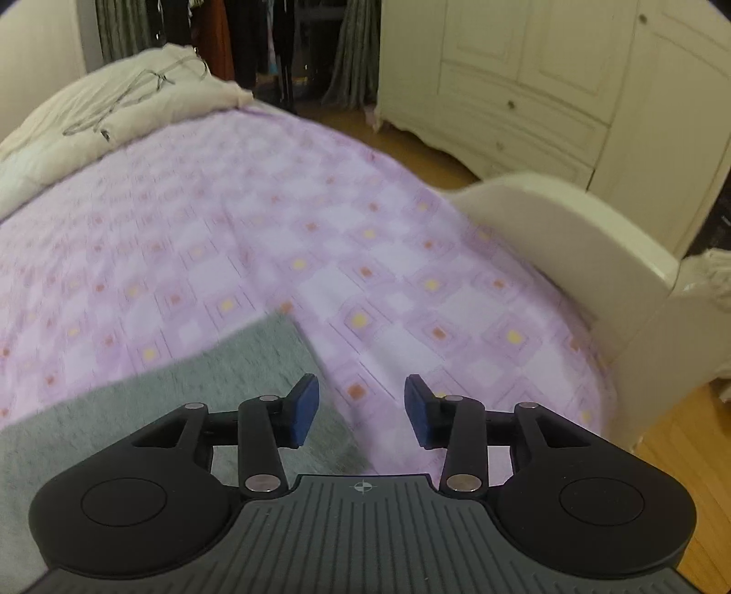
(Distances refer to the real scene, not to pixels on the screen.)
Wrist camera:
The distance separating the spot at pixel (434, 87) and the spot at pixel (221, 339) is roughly 152.1cm.
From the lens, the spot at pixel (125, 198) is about 38.8cm away.
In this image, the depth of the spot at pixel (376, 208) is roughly 32.8cm.
